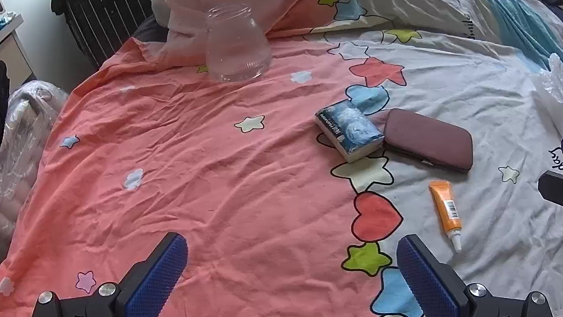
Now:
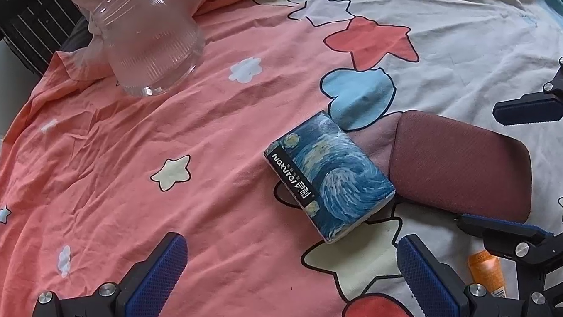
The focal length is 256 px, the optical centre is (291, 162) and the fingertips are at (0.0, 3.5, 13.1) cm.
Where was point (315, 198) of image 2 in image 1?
[342, 133]
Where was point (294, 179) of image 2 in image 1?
[332, 125]
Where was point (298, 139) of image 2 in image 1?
[334, 109]
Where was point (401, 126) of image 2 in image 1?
[391, 115]
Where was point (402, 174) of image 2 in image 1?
[390, 135]
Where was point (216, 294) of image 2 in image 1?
[276, 186]
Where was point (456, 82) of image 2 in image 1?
[427, 98]
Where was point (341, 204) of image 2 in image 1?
[355, 137]
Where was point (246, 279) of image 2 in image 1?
[296, 179]
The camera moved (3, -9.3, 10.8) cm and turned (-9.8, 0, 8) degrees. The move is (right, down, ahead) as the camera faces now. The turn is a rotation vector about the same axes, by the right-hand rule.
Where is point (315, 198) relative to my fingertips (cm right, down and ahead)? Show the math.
In image 1: (342, 133)
Lens distortion: small
Corrected for the turn = (342, 133) rotated by (9.8, 0, -8) degrees = (336, 80)
Disparity in y = 80 − 198 = -118 px
Pixels from centre = 80 − 162 = -82 px
Depth = (focal length × move down − pixels from centre × move ahead) ÷ disparity = (256 × (-9.3) − (-82) × 10.8) ÷ (-118) = (-2380.8 − (-885.6)) ÷ (-118) = -1495.2 ÷ (-118) = 12.7 cm
Right of the camera = (x − centre x) × depth ÷ focal length = (315 − 291) × 12.7 ÷ 256 = 1.2 cm
Down from the camera = (y − centre y) × depth ÷ focal length = (198 − 162) × 12.7 ÷ 256 = 1.8 cm
Offset = (right, down, depth) − fingertips = (1.2, 1.8, 12.7) − (0.0, 3.5, 13.1) = (1.2, -1.7, -0.4) cm
Between the fingers? maybe
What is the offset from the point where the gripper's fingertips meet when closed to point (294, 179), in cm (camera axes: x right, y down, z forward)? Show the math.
In image 1: (332, 125)
Lens distortion: small
Corrected for the turn = (332, 125) rotated by (9.8, 0, -8) degrees = (325, 73)
Disparity in y = 73 − 179 = -106 px
Pixels from centre = 73 − 162 = -89 px
Depth = (focal length × move down − pixels from centre × move ahead) ÷ disparity = (256 × (-9.3) − (-89) × 10.8) ÷ (-106) = (-2380.8 − (-961.2)) ÷ (-106) = -1419.6 ÷ (-106) = 13.4 cm
Right of the camera = (x − centre x) × depth ÷ focal length = (294 − 291) × 13.4 ÷ 256 = 0.2 cm
Down from the camera = (y − centre y) × depth ÷ focal length = (179 − 162) × 13.4 ÷ 256 = 0.9 cm
Offset = (right, down, depth) − fingertips = (0.2, 0.9, 13.4) − (0.0, 3.5, 13.1) = (0.2, -2.6, 0.3) cm
Between the fingers? no
